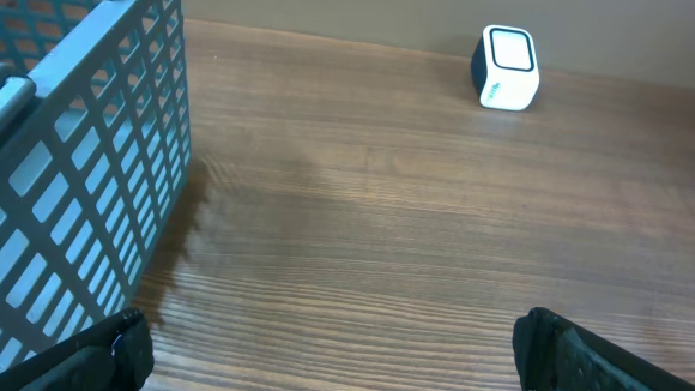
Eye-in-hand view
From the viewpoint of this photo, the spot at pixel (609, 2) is 26 inches away.
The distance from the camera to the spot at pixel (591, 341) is 3 inches.
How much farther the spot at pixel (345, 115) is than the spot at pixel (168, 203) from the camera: 8 inches.
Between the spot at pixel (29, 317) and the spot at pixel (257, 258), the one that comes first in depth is the spot at pixel (29, 317).
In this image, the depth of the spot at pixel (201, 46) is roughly 25 inches.
